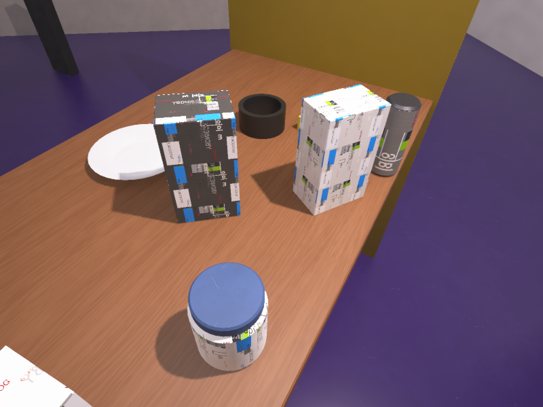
1. Depth of the box seen at (199, 153) from the viewer (inches)? Answer in JSON.
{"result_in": 16.5}
2. For this image, determine the depth of pixel (460, 220). Give it in inches. Answer in JSON.
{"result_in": 54.3}
3. Can you tell how far the plate seen at (127, 154) is from the camera (inches)? Answer in JSON.
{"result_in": 23.9}
